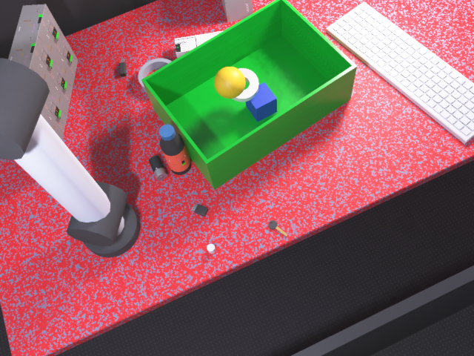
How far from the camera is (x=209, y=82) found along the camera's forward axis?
3.936 feet

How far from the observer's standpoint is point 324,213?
1027 mm

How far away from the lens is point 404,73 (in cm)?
114.4

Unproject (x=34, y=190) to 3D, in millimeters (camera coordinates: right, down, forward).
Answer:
(-455, 27, 1114)

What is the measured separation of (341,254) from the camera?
1.674 meters

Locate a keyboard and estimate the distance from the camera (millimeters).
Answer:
(409, 68), 1148 millimeters

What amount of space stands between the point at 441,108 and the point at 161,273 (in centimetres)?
70.0

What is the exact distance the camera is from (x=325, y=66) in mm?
1143

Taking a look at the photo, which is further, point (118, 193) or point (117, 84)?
point (117, 84)

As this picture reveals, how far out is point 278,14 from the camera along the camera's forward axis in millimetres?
1176

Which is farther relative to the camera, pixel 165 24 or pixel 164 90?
pixel 165 24

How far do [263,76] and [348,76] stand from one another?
0.744 ft

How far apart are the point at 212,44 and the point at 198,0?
279mm

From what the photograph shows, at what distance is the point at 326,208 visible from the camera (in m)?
1.031

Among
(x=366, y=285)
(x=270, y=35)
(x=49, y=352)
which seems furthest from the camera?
(x=366, y=285)

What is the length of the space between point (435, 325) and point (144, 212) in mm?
1023

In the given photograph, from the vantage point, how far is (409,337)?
5.050ft

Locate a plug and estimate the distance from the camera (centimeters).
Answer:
(200, 210), 104.7 centimeters

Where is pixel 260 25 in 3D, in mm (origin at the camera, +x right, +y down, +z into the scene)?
(55, -358, 1167)
